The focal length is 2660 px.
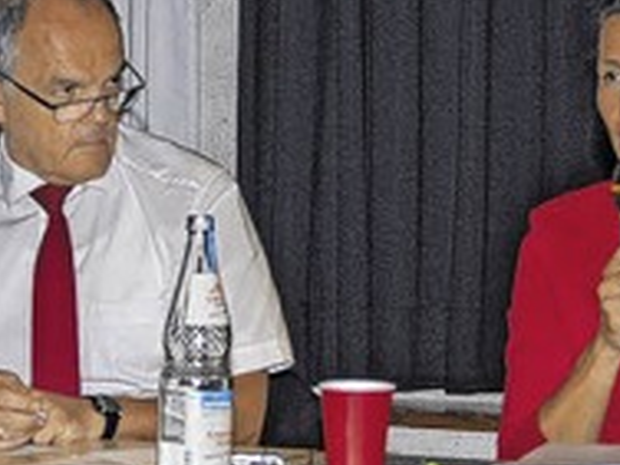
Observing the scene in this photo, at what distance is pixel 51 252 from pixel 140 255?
0.13 meters

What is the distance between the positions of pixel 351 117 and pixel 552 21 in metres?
0.41

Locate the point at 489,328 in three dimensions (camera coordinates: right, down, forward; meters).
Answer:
(0.31, 0.16, 4.55)

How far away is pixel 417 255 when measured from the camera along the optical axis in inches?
183

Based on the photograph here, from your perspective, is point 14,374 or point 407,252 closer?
point 14,374

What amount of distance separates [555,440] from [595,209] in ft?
1.23

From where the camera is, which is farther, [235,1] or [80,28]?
[235,1]

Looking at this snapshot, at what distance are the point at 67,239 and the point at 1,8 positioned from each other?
0.33 m

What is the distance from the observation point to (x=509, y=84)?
4541mm

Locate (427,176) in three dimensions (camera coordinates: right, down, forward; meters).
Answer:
(0.20, -0.10, 4.61)

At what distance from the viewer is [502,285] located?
4.54 m

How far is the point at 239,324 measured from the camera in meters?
3.70

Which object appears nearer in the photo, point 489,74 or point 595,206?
point 595,206

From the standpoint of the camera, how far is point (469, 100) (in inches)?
180

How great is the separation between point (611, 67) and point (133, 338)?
2.54 ft

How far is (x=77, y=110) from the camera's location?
143 inches

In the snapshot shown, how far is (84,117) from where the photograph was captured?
364 centimetres

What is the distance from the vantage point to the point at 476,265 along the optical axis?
4557mm

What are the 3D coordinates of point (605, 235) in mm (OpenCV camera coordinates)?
(382, 4, 3428)

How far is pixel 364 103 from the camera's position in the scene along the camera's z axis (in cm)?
469

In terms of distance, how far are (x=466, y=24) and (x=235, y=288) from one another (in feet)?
3.41
